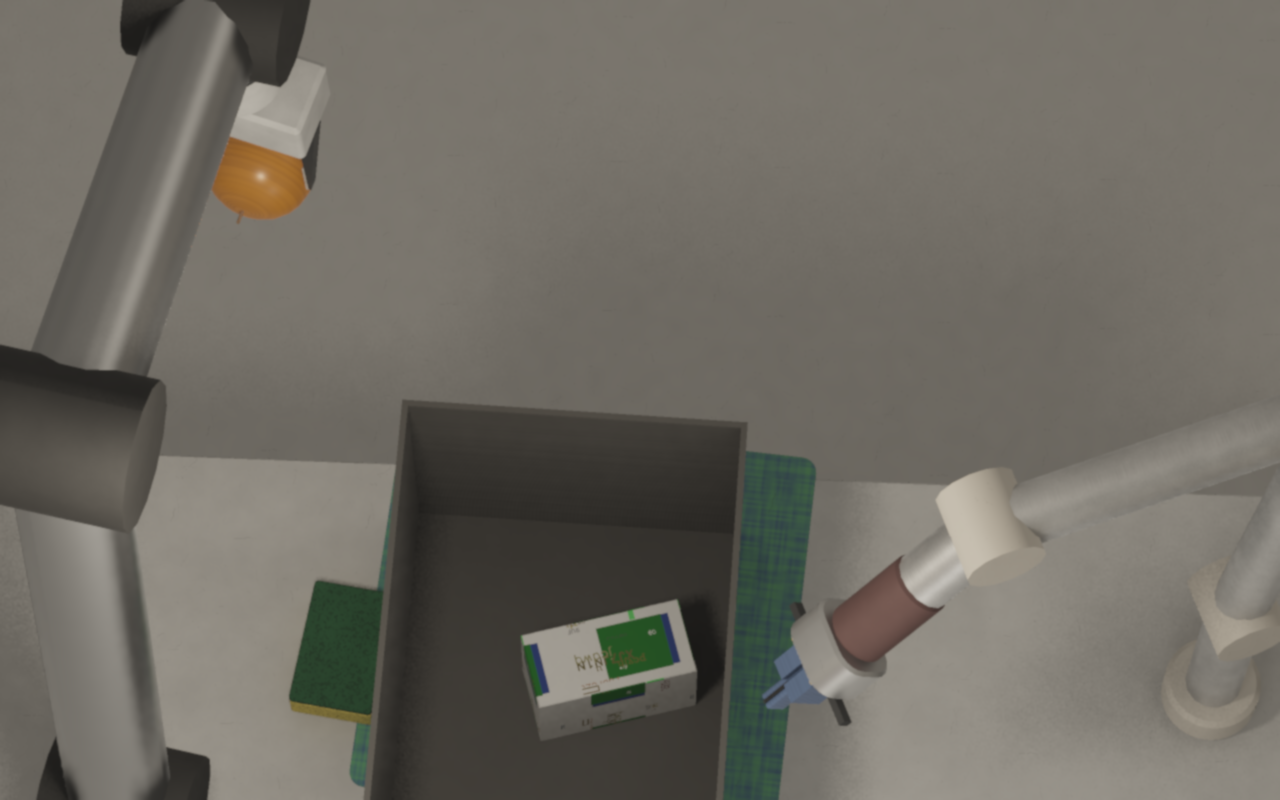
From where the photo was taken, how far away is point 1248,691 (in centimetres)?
375.0

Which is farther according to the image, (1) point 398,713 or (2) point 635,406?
(2) point 635,406

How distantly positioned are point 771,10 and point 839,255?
0.274 metres

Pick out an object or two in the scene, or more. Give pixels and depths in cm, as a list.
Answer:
- box (609, 670): 370.5 cm

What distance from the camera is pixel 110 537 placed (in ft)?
10.299

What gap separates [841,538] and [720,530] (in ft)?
0.316

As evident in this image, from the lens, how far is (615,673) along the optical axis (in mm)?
3704

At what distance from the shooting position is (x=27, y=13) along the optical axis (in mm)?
4787

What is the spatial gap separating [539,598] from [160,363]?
93.0 centimetres

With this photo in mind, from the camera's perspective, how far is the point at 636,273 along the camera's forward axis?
4.678 metres

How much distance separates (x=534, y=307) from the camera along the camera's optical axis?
4664 millimetres

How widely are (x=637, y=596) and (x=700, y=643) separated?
6.3cm

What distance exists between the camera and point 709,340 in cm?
465.1

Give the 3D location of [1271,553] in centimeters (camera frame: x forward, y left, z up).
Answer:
(346.1, -45.1, -11.0)

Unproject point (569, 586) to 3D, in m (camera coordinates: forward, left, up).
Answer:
(3.816, 0.055, -0.147)

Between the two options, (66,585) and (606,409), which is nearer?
(66,585)

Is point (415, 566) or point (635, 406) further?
point (635, 406)

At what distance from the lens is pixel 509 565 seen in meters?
3.823
